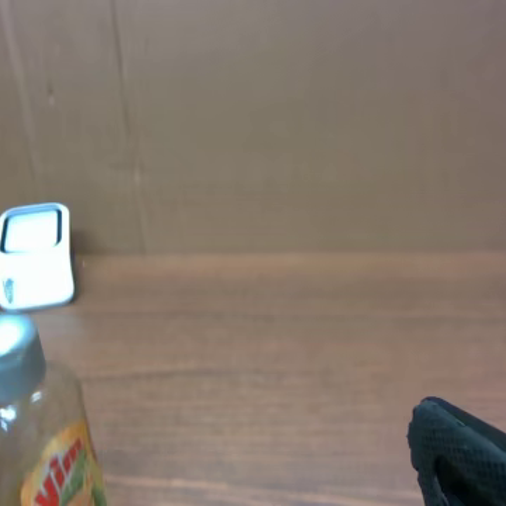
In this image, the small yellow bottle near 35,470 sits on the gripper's left.
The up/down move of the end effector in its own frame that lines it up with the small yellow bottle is 97 mm down.
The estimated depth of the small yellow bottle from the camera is 196 mm.
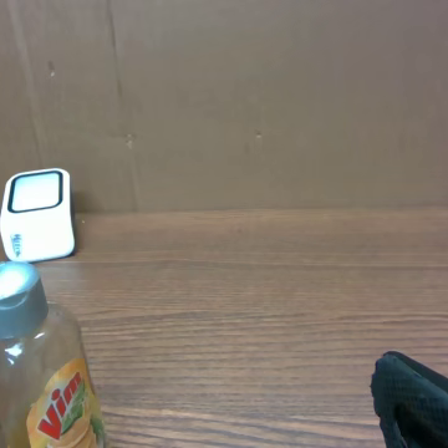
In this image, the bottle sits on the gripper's left.
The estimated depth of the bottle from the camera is 188 mm.
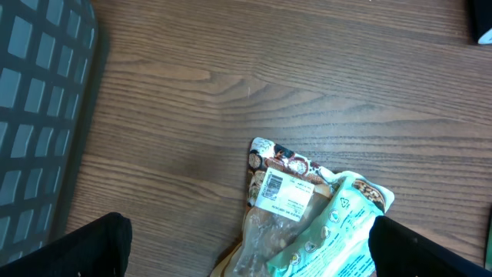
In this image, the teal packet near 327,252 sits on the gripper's right.
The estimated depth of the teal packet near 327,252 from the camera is 221 mm.
